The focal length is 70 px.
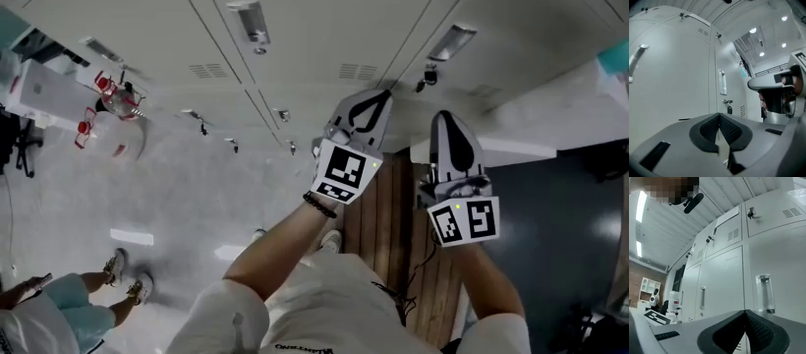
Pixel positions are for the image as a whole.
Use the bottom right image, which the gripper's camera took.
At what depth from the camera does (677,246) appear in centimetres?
280.6

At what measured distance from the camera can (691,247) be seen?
2398mm

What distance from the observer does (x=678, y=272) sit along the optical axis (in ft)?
12.567

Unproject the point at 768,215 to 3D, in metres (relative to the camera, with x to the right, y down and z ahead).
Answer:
(0.206, -0.236, 0.255)

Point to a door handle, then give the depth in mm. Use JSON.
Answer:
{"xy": [765, 293], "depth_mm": 159}

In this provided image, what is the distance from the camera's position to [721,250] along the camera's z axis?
15.07 inches

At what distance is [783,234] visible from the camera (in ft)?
0.577

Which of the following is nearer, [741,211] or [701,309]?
[701,309]

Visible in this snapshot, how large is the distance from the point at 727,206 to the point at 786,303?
1863 mm

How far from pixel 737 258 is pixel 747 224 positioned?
0.195 meters

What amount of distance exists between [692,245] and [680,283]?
274.3cm

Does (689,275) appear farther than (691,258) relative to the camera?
No

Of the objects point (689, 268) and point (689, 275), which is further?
point (689, 268)

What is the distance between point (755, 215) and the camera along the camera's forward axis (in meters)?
0.312

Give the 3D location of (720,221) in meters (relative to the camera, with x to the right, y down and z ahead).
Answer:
(0.007, -0.350, 0.572)

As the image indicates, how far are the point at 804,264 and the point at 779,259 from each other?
71 millimetres

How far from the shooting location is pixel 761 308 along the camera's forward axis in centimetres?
15.2

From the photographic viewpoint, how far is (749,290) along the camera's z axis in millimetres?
196
